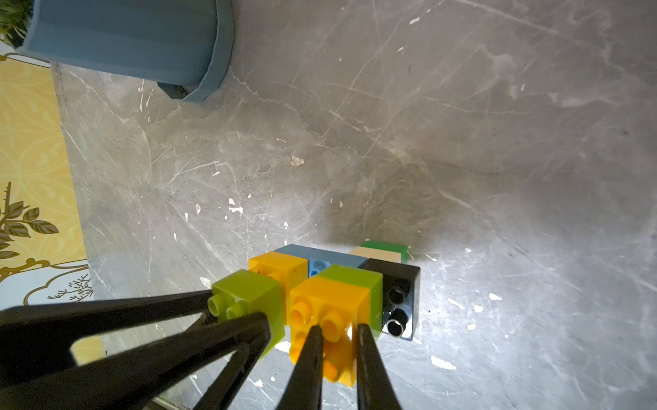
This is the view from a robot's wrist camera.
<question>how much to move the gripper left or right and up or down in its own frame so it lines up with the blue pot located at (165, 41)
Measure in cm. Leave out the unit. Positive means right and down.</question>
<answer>-14.7, -11.7</answer>
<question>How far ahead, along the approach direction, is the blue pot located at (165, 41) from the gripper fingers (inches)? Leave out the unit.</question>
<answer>6.6</answer>
